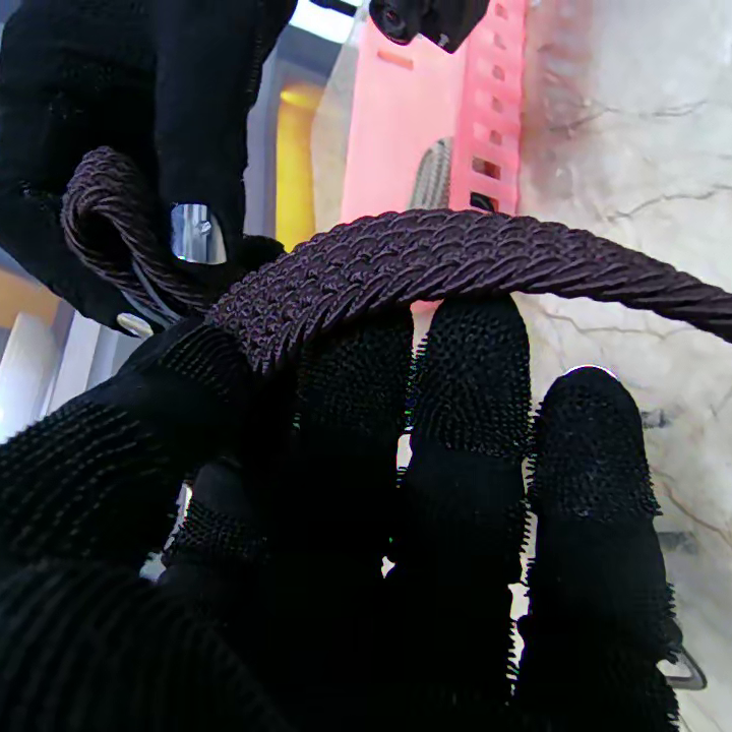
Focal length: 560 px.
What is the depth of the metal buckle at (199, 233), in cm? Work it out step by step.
True size ≈ 1.4 cm
Endpoints: (199, 204), (199, 263)
Size in the image = 263 − 204 = 59 px
Depth = focal length × true size ÷ size in the image = 560 × 1.4 ÷ 59 = 13.3 cm
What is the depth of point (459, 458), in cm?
9.4
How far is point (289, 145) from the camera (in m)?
0.849
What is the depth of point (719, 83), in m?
0.244
